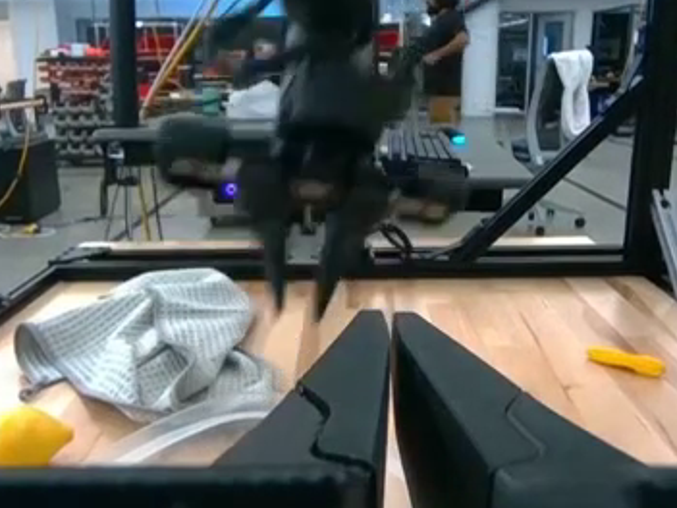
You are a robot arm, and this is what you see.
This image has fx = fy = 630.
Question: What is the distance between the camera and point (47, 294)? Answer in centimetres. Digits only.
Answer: 75.4

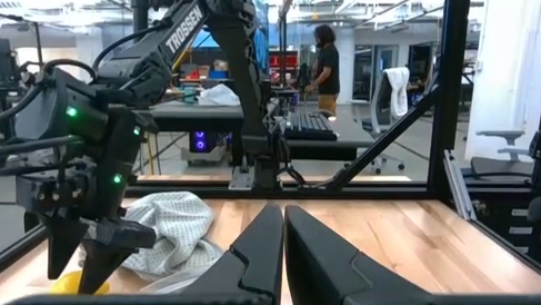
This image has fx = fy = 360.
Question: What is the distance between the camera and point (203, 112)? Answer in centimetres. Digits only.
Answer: 114.8

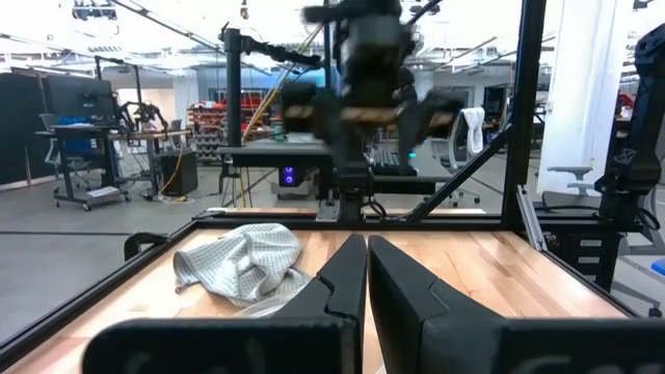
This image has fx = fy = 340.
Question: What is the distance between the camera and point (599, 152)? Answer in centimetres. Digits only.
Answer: 326.4

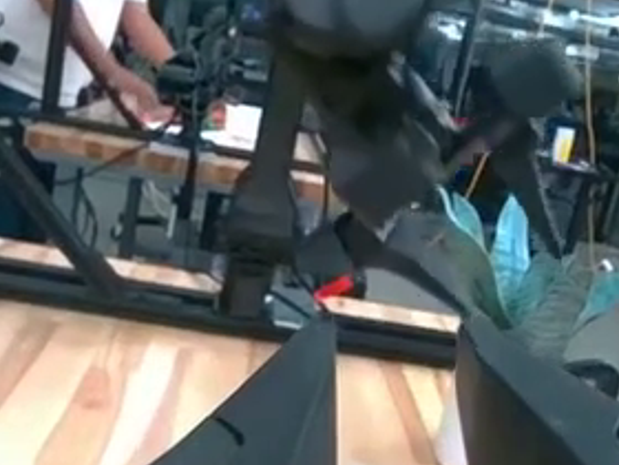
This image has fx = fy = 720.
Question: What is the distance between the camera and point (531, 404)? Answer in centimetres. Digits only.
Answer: 8.0

